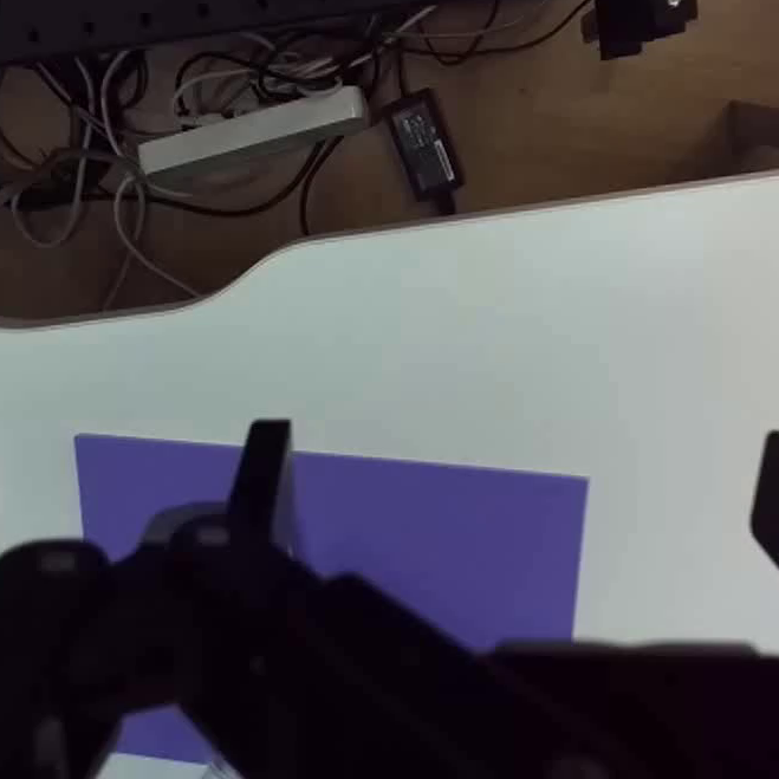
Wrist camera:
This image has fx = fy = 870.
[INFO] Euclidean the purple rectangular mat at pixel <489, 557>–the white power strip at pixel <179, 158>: 82.9 cm
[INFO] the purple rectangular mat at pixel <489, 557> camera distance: 54.8 cm
